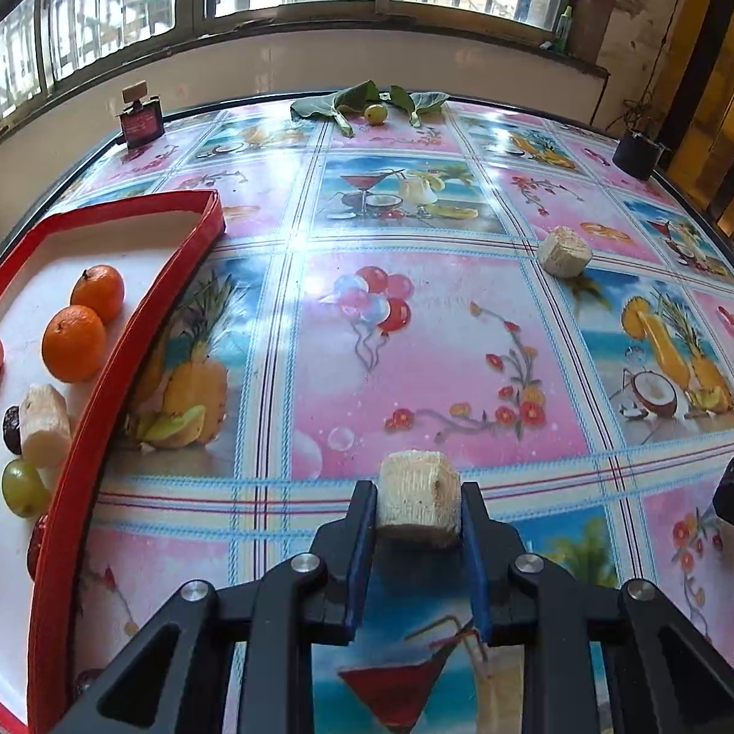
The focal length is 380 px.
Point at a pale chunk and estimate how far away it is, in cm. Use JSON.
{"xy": [419, 493], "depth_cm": 10.7}
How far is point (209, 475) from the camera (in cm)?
11.8
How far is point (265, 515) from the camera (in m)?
0.115
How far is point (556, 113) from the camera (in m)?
0.937
